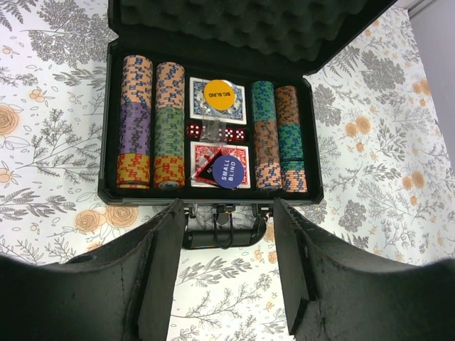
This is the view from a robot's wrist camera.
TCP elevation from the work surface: 253mm
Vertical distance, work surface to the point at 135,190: 43mm
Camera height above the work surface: 391mm
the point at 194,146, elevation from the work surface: 26mm
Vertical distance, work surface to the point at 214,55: 56mm
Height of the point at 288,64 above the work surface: 63mm
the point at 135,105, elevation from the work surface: 46mm
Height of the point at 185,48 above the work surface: 58mm
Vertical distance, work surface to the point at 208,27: 88mm
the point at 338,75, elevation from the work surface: 0mm
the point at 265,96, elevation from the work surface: 46mm
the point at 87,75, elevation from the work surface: 0mm
